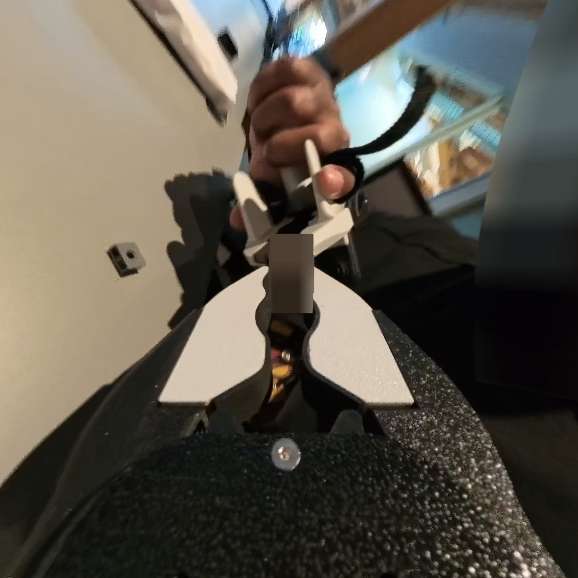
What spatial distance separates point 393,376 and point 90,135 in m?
0.228

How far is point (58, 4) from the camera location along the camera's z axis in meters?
0.177

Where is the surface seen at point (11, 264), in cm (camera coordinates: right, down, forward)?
(-12.2, -1.1, 10.6)

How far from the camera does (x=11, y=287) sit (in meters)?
0.104

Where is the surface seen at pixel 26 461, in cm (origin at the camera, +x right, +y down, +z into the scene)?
(-9.8, 6.5, 9.1)

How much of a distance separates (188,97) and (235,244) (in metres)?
0.202

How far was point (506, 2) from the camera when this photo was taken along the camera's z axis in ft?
9.892

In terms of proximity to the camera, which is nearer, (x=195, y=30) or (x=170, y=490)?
(x=170, y=490)

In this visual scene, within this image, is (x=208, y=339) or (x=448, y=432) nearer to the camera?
(x=448, y=432)

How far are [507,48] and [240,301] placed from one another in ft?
14.110

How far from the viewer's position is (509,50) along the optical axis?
8.398ft

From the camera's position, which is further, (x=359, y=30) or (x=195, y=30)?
(x=359, y=30)

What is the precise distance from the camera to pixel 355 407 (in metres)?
0.062

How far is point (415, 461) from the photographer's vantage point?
0.048 metres

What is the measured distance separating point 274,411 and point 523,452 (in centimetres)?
20.5

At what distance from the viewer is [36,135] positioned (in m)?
0.134

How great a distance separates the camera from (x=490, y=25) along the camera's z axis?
9.876 feet

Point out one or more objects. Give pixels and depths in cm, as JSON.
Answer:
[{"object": "small grey lego block", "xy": [126, 258], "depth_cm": 14.4}]
